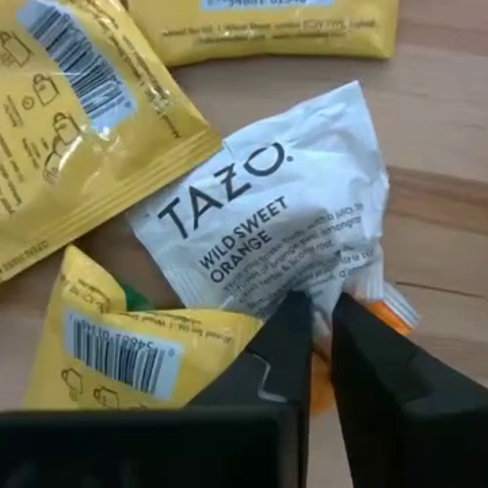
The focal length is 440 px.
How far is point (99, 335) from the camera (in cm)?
10.6
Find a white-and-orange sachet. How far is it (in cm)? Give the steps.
Pixel: (259, 216)
Edges: (161, 272), (385, 206)
Span in pixels = sqrt((385 - 161)^2 + (272 - 206)^2) = 234 px
True span ≈ 5.8 cm
Depth = focal length * true span / span in pixels = 440 * 5.8 / 234 = 10.9 cm
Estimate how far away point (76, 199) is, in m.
0.107
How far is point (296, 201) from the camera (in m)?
0.099
